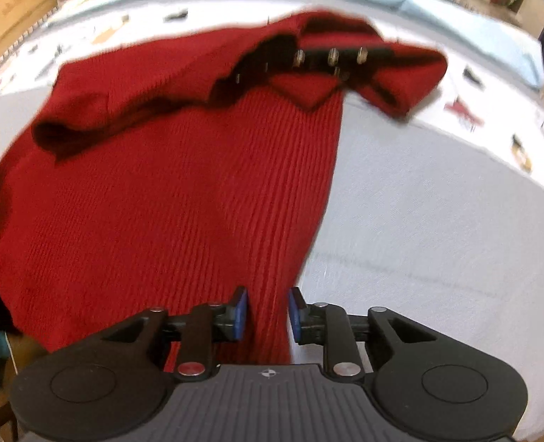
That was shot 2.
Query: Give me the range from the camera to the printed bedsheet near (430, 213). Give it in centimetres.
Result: About 22.2 centimeters.
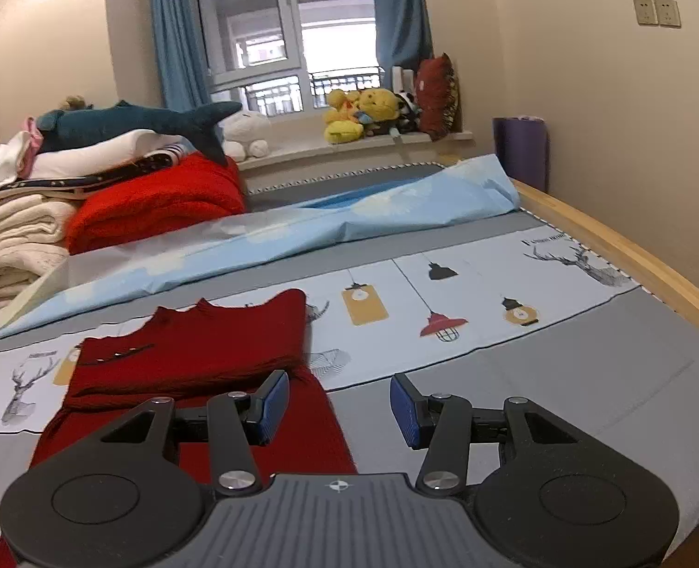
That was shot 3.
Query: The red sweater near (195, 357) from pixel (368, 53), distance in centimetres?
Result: About 203.3 centimeters apart.
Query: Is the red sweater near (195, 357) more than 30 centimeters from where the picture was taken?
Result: yep
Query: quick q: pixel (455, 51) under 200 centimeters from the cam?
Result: yep
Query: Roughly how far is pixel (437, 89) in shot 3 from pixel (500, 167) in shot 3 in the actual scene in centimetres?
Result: Roughly 57.7 centimeters in a straight line.
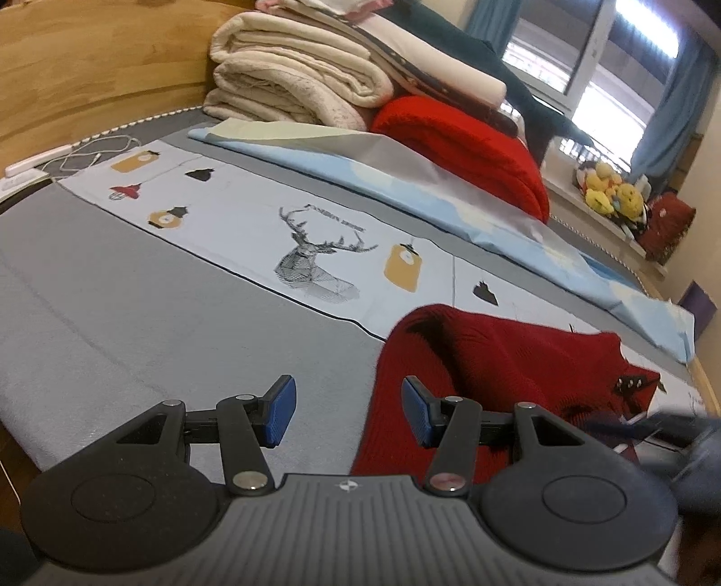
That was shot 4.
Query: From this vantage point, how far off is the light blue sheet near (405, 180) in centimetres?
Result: Estimated at 80.0 centimeters.
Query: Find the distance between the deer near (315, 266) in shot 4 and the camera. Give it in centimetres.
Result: Approximately 48.0 centimeters.
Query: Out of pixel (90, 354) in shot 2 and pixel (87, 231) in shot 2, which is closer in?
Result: Pixel (90, 354) in shot 2 is closer to the camera.
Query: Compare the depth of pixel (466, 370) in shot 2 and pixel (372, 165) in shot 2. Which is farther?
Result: Pixel (372, 165) in shot 2 is farther.
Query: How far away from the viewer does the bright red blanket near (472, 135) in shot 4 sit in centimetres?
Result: It's about 71.7 centimeters away.
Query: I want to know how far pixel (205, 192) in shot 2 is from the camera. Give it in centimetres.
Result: 19.2 centimeters.
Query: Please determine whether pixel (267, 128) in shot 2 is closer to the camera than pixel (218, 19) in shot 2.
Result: yep
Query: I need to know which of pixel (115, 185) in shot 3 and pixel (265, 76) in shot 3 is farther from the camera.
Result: Pixel (265, 76) in shot 3 is farther.
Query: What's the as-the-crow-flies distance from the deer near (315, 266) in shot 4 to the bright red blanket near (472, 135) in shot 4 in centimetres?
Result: Roughly 56.4 centimeters in a straight line.
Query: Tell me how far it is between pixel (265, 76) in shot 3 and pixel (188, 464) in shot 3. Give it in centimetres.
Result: I get 208.4 centimeters.
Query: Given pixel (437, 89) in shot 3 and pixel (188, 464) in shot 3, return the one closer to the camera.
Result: It looks like pixel (188, 464) in shot 3 is nearer.
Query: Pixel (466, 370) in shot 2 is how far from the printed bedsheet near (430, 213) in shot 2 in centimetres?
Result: Around 21.0 centimeters.
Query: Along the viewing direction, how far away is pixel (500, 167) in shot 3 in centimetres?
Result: The camera is 84.3 centimeters from pixel (500, 167) in shot 3.
